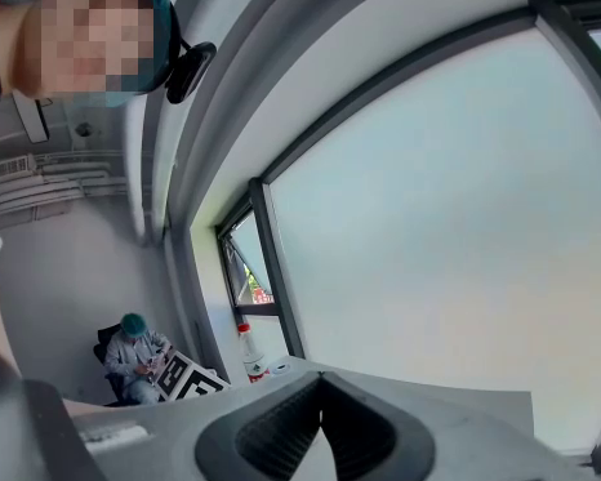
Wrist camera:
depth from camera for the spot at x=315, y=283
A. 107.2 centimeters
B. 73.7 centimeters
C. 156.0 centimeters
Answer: A. 107.2 centimeters
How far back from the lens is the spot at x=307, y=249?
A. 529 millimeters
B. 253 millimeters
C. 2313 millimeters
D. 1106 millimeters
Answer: D. 1106 millimeters
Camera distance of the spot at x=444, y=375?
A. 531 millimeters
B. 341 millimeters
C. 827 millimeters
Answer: A. 531 millimeters
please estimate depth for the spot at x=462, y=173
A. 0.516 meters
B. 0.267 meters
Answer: A. 0.516 meters
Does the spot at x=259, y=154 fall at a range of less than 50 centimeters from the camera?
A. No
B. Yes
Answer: A. No
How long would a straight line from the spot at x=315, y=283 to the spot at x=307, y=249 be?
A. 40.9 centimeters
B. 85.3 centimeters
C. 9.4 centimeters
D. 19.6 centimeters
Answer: D. 19.6 centimeters
